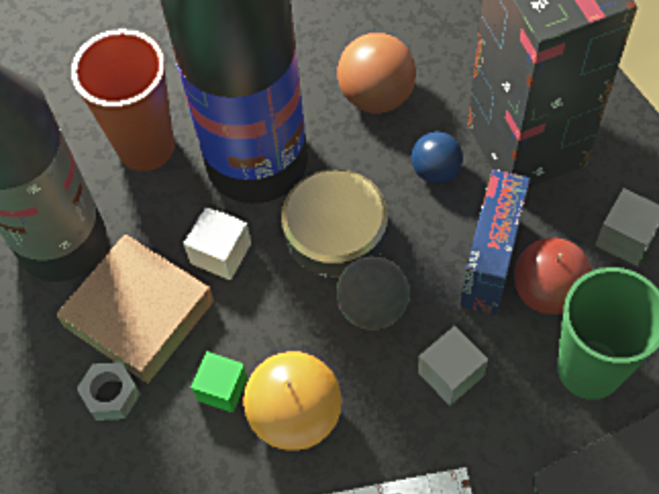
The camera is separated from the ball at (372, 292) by 83.5 centimeters.
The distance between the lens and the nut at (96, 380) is 85.7 centimeters.
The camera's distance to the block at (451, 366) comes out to 82.5 centimeters.
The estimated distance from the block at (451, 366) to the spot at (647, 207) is 20.7 centimeters.
